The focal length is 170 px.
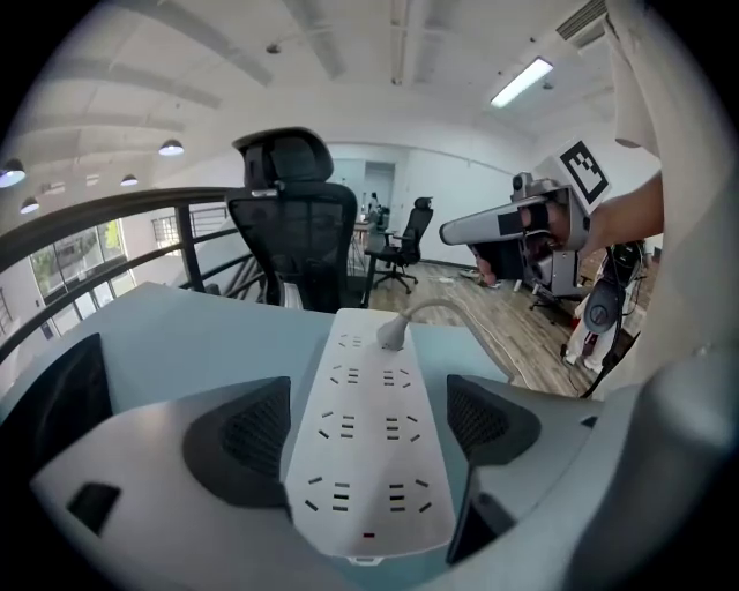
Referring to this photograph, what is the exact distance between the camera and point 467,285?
2.576 metres

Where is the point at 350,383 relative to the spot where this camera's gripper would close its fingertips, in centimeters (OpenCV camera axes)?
(-2.5, 2.1, 2.1)

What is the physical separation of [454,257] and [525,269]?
370.3cm

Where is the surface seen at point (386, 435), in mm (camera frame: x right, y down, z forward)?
(10, 95, 96)

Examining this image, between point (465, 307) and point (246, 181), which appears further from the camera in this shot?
point (465, 307)

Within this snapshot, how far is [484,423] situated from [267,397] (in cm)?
8.7

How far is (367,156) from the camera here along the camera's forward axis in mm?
3757

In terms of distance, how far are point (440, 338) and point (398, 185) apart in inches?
176.00

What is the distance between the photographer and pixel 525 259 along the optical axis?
163 millimetres

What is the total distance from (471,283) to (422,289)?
43.47 inches

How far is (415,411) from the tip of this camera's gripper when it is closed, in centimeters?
4.3

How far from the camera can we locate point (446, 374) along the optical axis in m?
0.178

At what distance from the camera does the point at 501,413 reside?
1.70 inches

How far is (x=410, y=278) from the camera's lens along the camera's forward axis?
2.560m

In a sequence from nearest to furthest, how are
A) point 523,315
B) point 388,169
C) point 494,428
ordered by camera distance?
point 494,428 → point 523,315 → point 388,169

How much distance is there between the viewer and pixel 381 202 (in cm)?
448.8

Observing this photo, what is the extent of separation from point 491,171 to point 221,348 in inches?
167.53

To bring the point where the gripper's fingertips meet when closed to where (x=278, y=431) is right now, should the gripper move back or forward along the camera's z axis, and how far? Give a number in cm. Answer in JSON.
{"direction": "back", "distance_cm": 4.9}

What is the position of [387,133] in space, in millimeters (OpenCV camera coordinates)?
(292, -2905, 2513)

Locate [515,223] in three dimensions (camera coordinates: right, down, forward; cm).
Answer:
(12.6, -6.0, 12.1)

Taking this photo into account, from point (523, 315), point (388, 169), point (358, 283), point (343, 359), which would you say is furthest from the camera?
point (388, 169)

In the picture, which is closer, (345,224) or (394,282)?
(345,224)

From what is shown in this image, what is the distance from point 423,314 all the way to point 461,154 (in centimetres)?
312.6

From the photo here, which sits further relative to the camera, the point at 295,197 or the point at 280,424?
the point at 295,197

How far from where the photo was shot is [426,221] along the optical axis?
1.904m

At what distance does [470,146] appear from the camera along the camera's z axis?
241.1cm

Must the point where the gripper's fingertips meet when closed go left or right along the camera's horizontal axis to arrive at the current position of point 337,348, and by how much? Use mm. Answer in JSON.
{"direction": "left", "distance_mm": 41}
